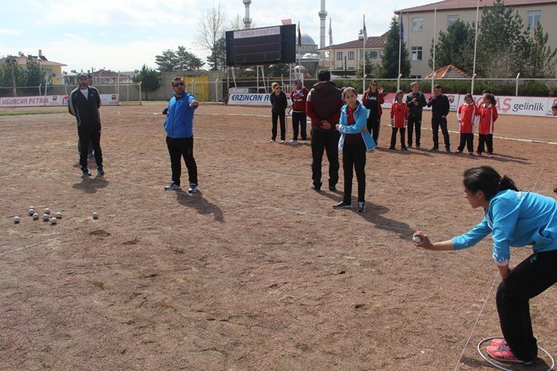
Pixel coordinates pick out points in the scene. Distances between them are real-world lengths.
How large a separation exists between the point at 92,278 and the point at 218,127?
15679mm

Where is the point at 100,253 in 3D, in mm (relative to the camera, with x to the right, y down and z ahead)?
(-2093, 799, 6154)

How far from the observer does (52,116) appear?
27.4m

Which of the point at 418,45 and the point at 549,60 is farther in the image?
the point at 418,45

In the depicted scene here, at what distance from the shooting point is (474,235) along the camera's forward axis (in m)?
3.76

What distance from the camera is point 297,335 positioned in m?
4.17

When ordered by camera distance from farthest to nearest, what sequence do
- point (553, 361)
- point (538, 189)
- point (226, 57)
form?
1. point (226, 57)
2. point (538, 189)
3. point (553, 361)

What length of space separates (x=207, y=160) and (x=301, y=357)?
9.39m

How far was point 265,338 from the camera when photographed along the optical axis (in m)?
4.13

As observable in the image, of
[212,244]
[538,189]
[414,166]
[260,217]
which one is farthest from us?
[414,166]

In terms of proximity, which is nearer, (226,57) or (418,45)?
(226,57)

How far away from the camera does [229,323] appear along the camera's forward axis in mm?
4390

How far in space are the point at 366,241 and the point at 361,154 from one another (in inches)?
74.9

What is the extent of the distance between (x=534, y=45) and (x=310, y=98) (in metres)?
47.6

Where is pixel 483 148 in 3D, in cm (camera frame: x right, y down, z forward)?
(552, -99, 1396)

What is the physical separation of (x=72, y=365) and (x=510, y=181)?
3.33m

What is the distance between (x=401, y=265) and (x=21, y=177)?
8.34 m

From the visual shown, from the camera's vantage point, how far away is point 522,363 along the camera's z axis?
3738mm

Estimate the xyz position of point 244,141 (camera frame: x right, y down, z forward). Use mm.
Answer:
(-1063, -1364, 16315)

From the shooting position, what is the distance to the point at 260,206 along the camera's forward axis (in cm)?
828

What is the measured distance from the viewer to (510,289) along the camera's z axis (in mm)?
3564

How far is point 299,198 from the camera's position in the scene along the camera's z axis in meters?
8.85
